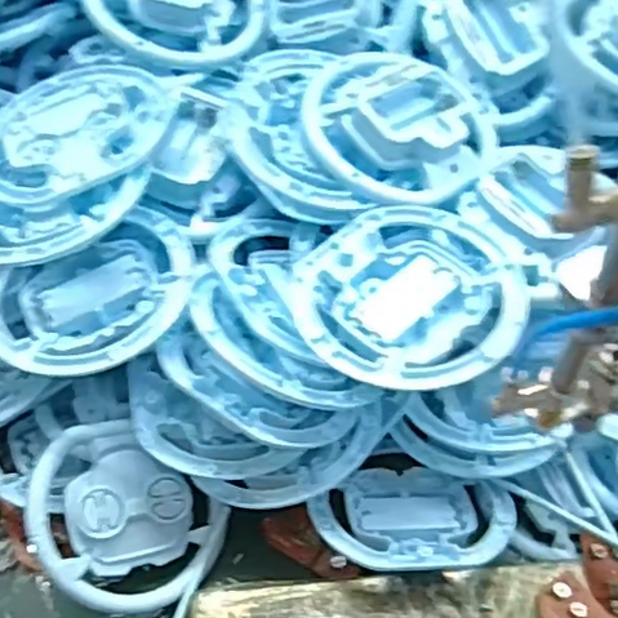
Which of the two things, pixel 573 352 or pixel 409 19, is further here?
pixel 409 19

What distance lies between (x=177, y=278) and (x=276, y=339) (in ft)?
0.203

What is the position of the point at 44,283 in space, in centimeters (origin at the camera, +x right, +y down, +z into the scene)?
(-13.5, -1.1, 41.1)

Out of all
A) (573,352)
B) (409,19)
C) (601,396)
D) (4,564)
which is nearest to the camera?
(573,352)

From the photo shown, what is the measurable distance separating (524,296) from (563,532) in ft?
0.448

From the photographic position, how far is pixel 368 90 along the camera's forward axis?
1.390ft

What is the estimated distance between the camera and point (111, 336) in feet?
1.248

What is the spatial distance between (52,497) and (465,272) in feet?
0.761

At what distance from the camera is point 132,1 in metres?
0.465

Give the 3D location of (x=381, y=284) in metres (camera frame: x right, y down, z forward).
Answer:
(0.035, -0.010, 0.390)

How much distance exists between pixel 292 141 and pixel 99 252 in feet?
0.378

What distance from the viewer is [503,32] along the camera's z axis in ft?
1.565

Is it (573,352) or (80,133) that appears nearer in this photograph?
(573,352)

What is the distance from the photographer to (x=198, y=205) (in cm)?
43.8

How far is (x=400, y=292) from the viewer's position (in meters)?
0.384

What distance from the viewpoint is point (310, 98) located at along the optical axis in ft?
1.426

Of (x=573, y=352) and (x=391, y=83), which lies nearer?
(x=573, y=352)

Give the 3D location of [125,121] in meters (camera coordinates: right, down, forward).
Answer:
(-0.095, -0.094, 0.433)

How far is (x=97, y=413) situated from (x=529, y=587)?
9.73 inches

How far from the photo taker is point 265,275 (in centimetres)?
41.0

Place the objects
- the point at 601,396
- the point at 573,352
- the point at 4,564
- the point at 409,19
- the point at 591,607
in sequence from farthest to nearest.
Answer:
the point at 409,19 > the point at 4,564 > the point at 591,607 > the point at 601,396 > the point at 573,352

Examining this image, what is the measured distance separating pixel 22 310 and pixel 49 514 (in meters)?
0.102

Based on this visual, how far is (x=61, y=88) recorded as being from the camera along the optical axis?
454 mm
